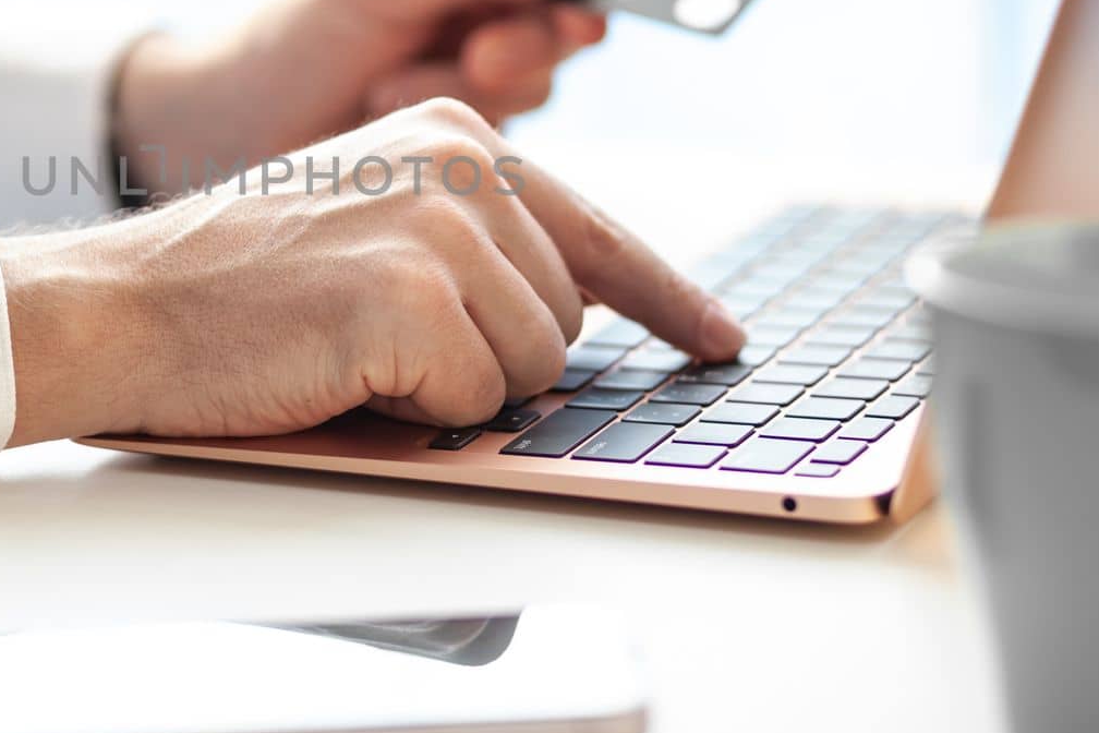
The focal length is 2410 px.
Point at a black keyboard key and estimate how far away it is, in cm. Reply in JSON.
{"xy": [559, 432], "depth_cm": 55.3}
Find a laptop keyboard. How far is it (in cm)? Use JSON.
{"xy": [775, 380], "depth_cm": 58.3}
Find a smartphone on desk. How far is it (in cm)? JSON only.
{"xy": [303, 684], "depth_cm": 44.2}
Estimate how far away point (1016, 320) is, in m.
0.38
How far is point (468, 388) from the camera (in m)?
0.56
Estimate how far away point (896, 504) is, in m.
0.51
